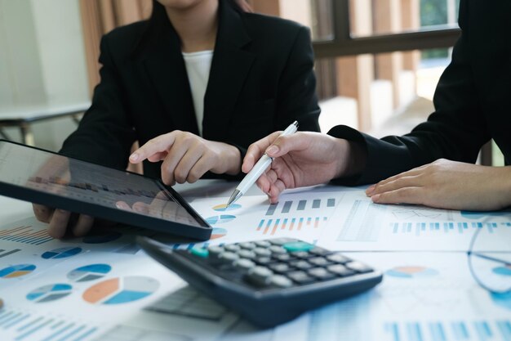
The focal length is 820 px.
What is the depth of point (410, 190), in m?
0.844
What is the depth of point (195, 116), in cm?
134.1
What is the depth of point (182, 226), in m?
0.766
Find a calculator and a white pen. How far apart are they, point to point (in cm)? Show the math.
Calculator: pixel (267, 275), depth: about 61.1 cm
White pen: pixel (258, 169), depth: about 90.4 cm
Gap across the image: about 7.9 cm
Depth gap = 90.4 - 61.1 = 29.3 cm
Total distance = sqrt(gap across the image^2 + depth gap^2) = sqrt(7.9^2 + 29.3^2) = 30.3 cm
